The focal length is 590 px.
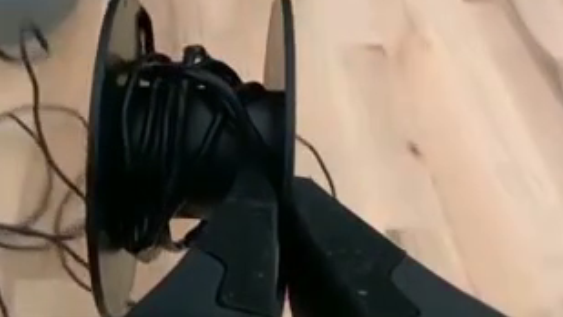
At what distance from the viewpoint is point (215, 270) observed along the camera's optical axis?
0.070 m

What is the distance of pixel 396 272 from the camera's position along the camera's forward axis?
0.072 metres

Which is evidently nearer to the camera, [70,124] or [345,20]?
[70,124]

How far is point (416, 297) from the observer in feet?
0.219

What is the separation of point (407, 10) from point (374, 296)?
0.464 m

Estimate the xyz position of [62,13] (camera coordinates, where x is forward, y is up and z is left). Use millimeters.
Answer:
(422, 109, 165)

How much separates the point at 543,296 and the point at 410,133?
0.425 ft

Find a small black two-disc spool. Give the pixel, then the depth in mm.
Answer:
(184, 139), 126 mm

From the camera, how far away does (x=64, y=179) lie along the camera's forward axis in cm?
36.1

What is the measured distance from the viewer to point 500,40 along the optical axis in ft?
1.636

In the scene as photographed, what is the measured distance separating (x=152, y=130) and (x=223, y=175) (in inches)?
0.71

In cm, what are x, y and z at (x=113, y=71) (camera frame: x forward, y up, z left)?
(11.9, 1.8, 3.5)

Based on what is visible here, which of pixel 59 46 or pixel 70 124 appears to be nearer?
pixel 70 124

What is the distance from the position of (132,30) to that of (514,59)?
42.5 centimetres

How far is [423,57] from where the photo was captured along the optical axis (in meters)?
0.473

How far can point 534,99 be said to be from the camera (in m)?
0.469

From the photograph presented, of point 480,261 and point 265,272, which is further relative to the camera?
point 480,261

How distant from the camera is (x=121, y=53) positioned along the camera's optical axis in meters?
0.124
